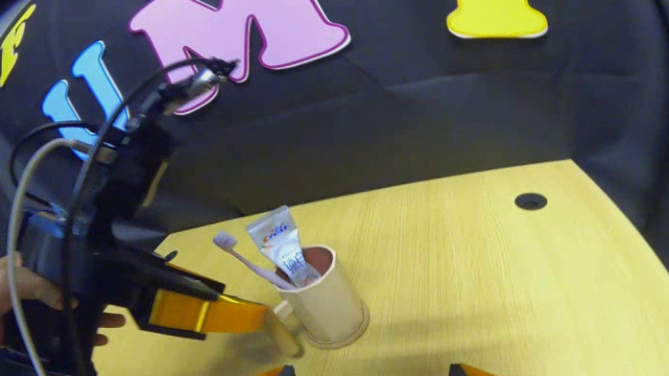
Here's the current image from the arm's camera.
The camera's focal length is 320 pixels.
Seen from the camera, the surface at <239, 134> lies further off than the surface at <269, 285> by about 13.0 cm.
The distance from the camera to the surface at <338, 41> is 45.4 cm.
As far as I can tell, the surface at <358, 308> is 32.0 cm from the camera.
Seen from the camera, the surface at <178, 364> lies at a depth of 35.2 cm.
The camera is separated from the surface at <399, 338> by 29.0 cm.
The depth at the surface at <522, 179> is 48.7 cm.
In the real scene, the surface at <269, 285> and the surface at <338, 41> are separated by 45.3 cm, point to point.
